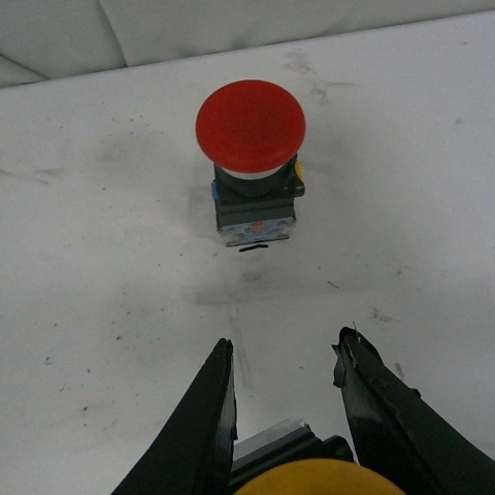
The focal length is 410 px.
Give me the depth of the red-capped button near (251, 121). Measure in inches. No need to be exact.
It's about 6 in away.
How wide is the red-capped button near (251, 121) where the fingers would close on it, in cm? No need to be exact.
Maybe 4 cm.
